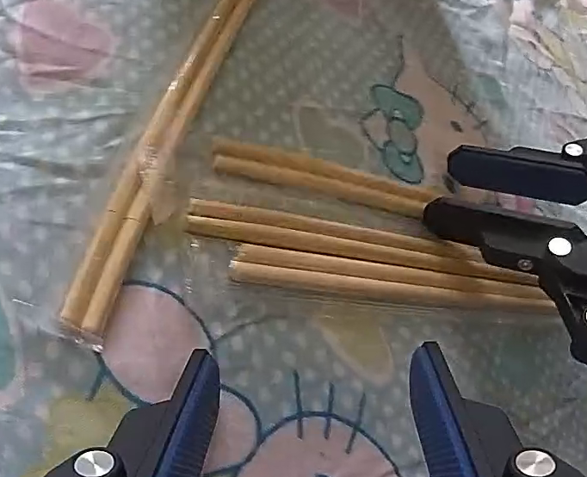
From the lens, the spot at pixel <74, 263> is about 11.8 cm away.
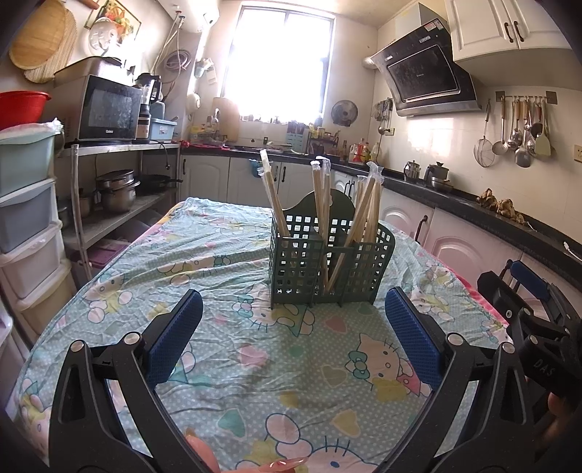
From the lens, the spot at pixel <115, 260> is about 32.3 cm away.
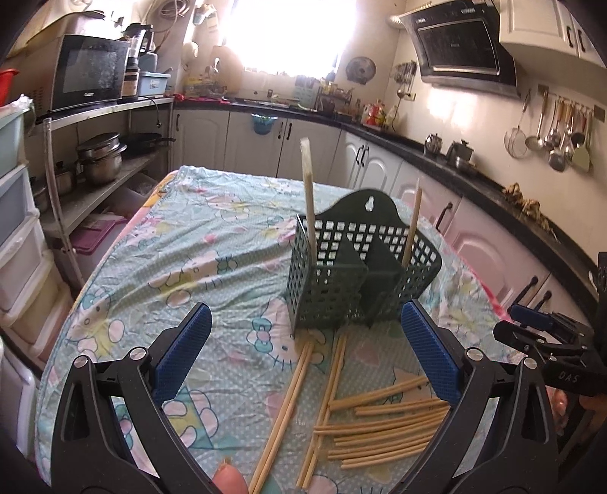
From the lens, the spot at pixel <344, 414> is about 18.8 cm away.
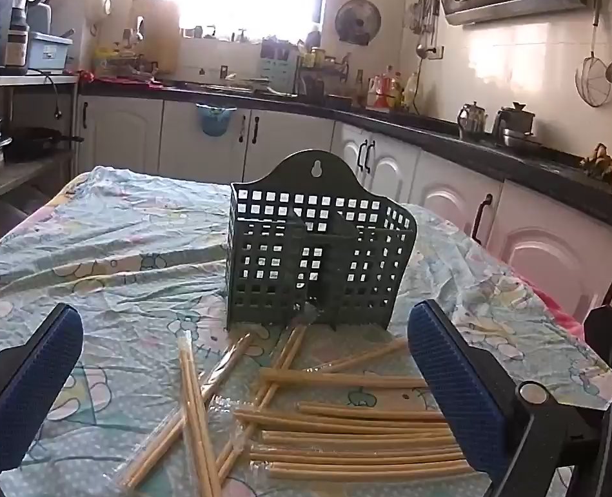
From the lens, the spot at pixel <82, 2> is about 151.9 cm away.
